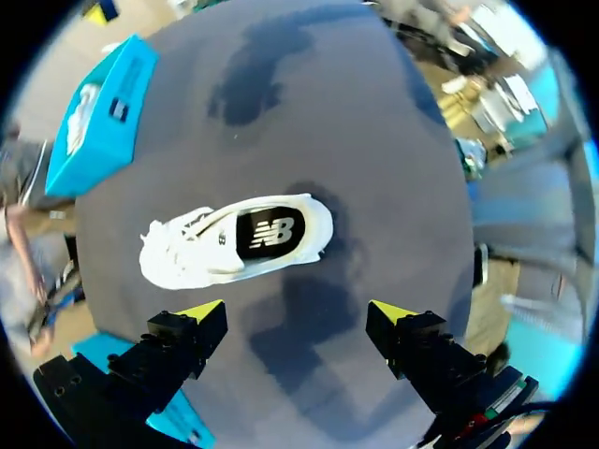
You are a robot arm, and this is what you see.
<question>Give me the range from the camera to the table at (375, 140). Use inches. No need to be exact.</question>
<answer>11 inches</answer>
<question>Give me the range from the camera to point (437, 142). Use inches. No need to be exact.</question>
<answer>11 inches</answer>
<question>Give me the range from the camera to point (256, 236). Use inches. No need to be exact.</question>
<answer>9 inches</answer>
<question>Give me the range from the camera to point (197, 115). Use inches. No need to be exact.</question>
<answer>11 inches</answer>
